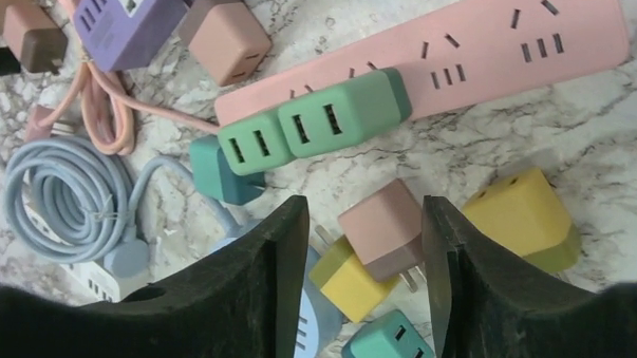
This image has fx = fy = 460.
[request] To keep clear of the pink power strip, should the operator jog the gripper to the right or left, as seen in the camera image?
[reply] left
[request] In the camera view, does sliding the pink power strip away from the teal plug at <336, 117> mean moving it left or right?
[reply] right
